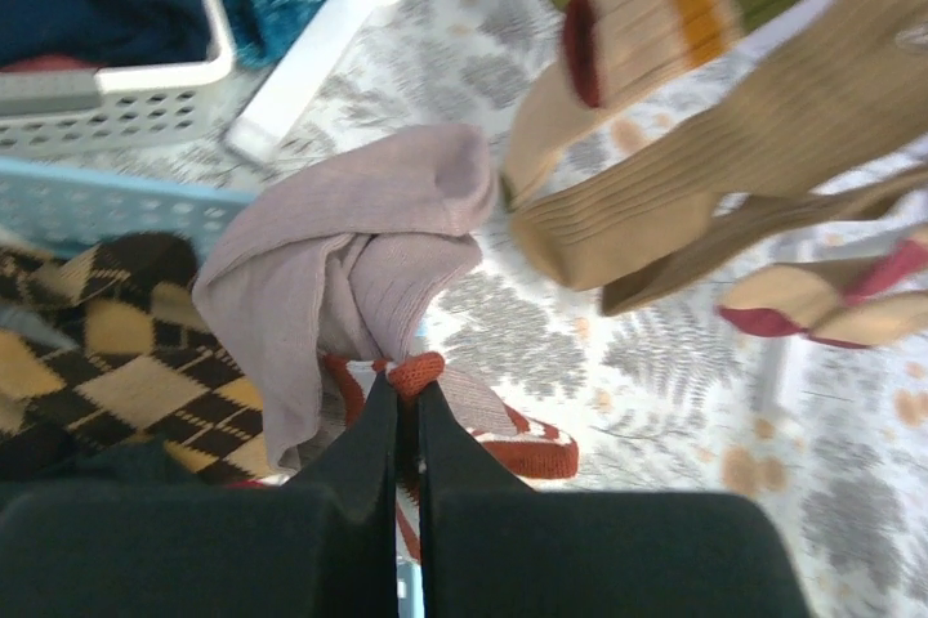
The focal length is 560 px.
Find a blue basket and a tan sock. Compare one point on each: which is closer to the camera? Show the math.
Blue basket: pixel (62, 206), depth: about 25.5 cm
Tan sock: pixel (844, 95), depth: about 21.4 cm
Compare the depths: 21.4 < 25.5
Closer: tan sock
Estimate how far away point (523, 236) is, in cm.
38.3
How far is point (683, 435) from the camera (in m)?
0.453
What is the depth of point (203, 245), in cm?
30.1
